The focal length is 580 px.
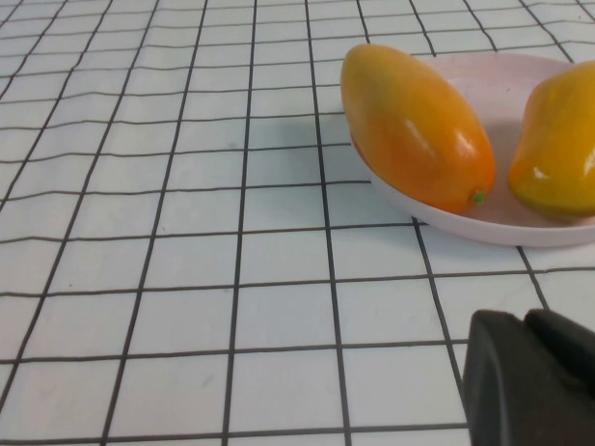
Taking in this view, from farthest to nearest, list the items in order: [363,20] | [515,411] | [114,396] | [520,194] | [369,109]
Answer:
[363,20] > [369,109] > [520,194] > [114,396] > [515,411]

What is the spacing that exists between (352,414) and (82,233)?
0.599 ft

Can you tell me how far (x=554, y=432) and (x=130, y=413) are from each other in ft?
0.669

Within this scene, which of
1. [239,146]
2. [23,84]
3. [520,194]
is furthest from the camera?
[23,84]

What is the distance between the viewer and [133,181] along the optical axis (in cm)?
35.6

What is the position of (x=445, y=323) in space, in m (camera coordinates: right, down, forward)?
(0.066, 0.045, 0.262)

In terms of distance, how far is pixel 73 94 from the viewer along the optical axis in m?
0.442

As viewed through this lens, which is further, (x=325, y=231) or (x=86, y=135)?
(x=86, y=135)

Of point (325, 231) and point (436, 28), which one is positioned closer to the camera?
point (325, 231)

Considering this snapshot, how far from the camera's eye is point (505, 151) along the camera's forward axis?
1.145 feet

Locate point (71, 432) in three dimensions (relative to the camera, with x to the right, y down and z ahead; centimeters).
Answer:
(-9.1, 8.5, 23.5)

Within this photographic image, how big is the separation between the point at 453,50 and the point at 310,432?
330 millimetres

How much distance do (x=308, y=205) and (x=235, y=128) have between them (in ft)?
0.314

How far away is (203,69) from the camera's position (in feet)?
1.501

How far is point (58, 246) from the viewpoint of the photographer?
0.317 metres

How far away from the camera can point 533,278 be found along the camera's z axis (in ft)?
0.913

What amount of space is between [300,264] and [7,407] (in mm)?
145

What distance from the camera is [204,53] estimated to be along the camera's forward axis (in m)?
0.477

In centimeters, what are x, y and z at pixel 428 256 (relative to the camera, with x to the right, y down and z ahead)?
(6.6, 1.7, 29.3)

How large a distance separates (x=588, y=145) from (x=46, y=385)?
265mm

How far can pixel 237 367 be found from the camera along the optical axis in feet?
0.828

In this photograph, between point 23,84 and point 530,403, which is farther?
point 23,84

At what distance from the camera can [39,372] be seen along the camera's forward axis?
25.7 centimetres
